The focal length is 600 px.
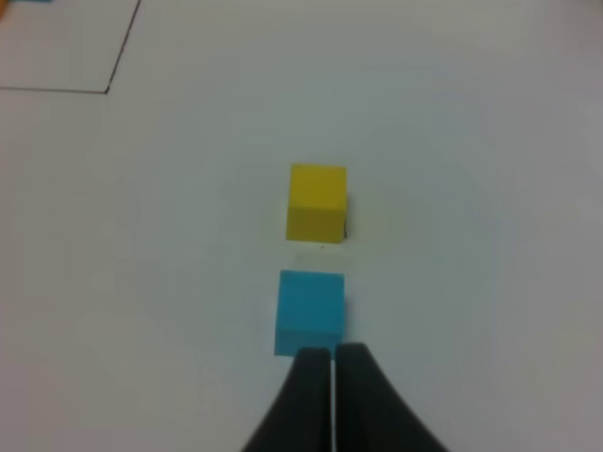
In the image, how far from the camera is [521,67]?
0.575 metres

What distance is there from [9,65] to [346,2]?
12.75 inches

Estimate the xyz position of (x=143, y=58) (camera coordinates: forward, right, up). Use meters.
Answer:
(0.546, -0.141, 0.150)

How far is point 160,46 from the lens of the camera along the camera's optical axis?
55.8 cm

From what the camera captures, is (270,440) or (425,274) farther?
(425,274)

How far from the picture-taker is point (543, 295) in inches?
16.53

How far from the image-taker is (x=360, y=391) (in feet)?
0.314

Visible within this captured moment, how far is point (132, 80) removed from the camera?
1.728 feet

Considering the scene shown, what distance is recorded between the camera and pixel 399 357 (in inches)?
15.12

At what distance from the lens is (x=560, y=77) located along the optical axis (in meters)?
0.568

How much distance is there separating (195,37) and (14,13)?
0.170 meters

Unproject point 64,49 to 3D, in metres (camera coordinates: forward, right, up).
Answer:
(0.545, -0.211, 0.158)

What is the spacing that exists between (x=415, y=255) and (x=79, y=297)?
0.230 metres

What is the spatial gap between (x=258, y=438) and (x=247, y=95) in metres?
0.465

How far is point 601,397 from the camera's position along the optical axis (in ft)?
1.236

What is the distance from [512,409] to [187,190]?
269 mm

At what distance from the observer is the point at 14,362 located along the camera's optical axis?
36.7cm

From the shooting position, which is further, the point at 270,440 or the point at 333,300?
the point at 333,300

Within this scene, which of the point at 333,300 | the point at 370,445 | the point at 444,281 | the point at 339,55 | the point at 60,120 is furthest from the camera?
the point at 339,55

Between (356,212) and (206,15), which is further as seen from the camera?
(206,15)

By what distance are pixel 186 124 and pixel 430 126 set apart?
0.206 meters

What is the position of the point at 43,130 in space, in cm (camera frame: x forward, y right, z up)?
(48.4, -20.4, 7.5)

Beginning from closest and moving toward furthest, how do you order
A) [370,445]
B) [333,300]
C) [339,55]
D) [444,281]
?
[370,445] < [333,300] < [444,281] < [339,55]
